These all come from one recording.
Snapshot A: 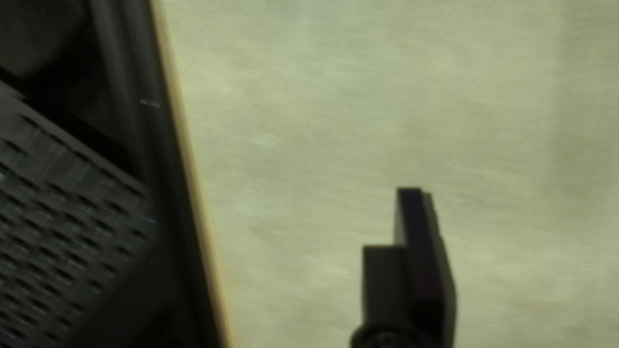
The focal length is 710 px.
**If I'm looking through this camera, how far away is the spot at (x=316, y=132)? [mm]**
290 mm

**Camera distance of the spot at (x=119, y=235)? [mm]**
512 mm

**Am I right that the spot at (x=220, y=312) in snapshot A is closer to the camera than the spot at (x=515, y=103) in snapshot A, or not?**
no

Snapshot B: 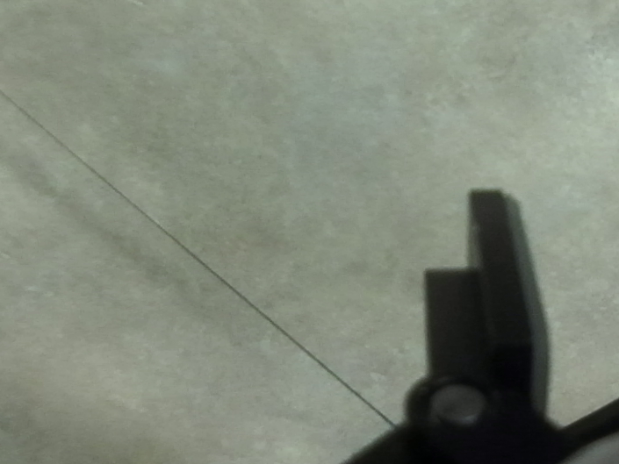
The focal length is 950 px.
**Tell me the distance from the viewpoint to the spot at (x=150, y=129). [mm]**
269 mm

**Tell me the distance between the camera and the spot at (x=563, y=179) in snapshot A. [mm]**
300 mm

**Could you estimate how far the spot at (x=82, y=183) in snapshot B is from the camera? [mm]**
281 mm

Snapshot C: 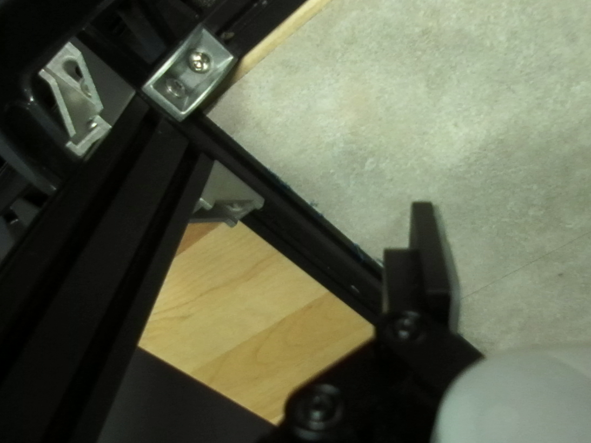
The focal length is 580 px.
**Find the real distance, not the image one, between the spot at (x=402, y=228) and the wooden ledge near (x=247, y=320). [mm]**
113 mm

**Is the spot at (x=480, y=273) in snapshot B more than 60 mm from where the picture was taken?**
yes

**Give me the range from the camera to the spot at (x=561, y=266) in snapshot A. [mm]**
324 mm

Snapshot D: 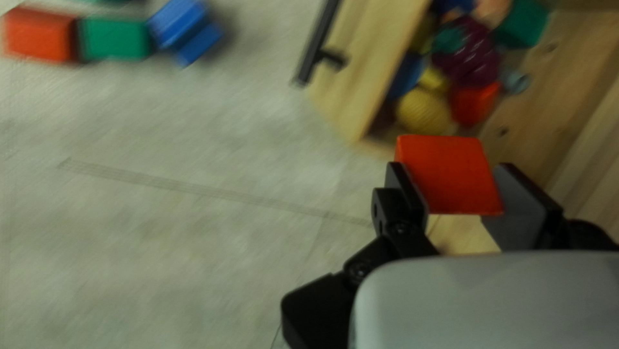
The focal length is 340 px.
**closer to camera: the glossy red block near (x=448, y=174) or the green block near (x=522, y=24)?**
the glossy red block

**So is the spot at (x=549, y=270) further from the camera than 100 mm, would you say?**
no

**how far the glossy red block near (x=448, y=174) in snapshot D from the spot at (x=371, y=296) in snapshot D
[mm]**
96 mm

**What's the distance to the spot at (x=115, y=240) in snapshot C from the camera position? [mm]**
186 mm

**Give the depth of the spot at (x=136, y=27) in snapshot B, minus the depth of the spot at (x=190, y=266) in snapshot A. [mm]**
-79 mm

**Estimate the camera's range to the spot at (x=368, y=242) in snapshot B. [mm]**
287 mm

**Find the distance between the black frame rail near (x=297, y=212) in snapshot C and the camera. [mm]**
269 mm

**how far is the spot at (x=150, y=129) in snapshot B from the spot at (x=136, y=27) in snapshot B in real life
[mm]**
30 mm

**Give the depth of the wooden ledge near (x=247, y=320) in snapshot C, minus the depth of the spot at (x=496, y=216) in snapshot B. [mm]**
211 mm

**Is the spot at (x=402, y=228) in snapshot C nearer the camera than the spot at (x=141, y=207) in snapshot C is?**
no

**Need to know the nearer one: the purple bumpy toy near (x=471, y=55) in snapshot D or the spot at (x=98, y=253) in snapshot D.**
the purple bumpy toy near (x=471, y=55) in snapshot D

